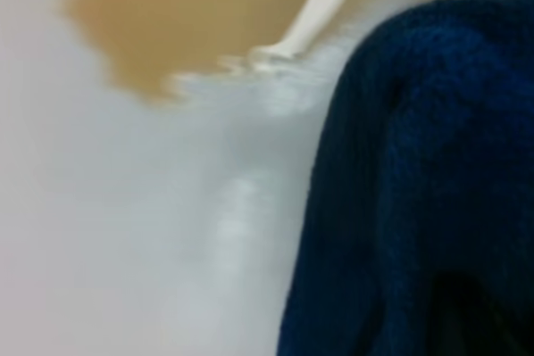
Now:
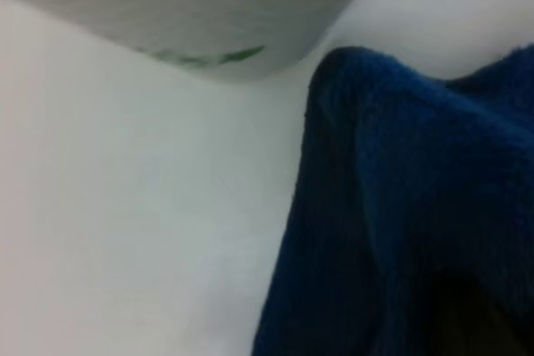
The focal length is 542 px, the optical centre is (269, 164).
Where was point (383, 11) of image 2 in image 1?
out of view
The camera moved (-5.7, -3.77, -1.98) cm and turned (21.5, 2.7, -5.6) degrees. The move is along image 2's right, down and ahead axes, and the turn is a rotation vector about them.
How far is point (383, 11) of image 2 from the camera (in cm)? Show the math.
Match in image 1: out of view, so can't triangulate
Depth ≈ 15.9 cm
